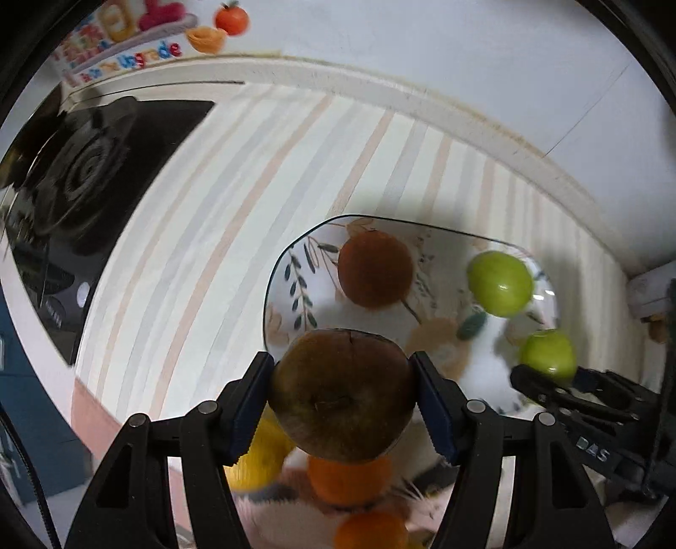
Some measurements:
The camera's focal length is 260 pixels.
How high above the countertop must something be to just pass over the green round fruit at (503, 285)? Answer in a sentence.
The top of the green round fruit at (503, 285) is 2.2 in above the countertop.
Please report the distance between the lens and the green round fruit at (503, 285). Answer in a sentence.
Looking through the camera, the green round fruit at (503, 285) is about 6.8 in away.
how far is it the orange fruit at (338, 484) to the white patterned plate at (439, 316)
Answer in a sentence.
The straight-line distance between the orange fruit at (338, 484) and the white patterned plate at (439, 316) is 6.1 in.
